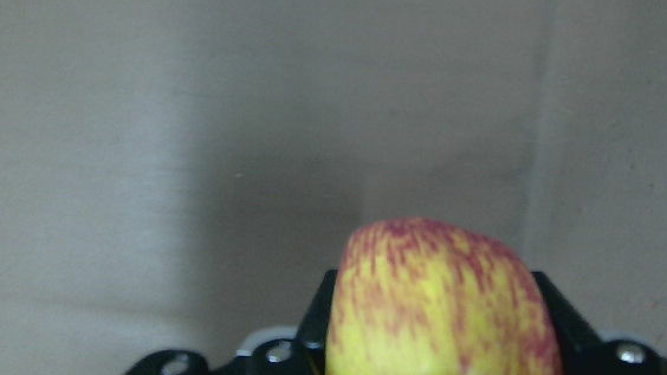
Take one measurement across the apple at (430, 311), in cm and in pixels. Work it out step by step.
Physical size ~ 4.7 cm
Edge pixels: (331, 311), (546, 311)
Size in the image = 546 - 331 = 215 px
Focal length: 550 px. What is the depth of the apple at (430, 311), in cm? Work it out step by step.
Depth = focal length * physical size / size in the image = 550 * 4.7 / 215 = 12.0 cm
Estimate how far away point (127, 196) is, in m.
0.214
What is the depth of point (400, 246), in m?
0.126
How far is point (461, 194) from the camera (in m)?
0.209
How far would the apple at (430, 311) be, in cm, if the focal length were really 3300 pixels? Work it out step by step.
Depth = focal length * physical size / size in the image = 3300 * 4.7 / 215 = 72.1 cm
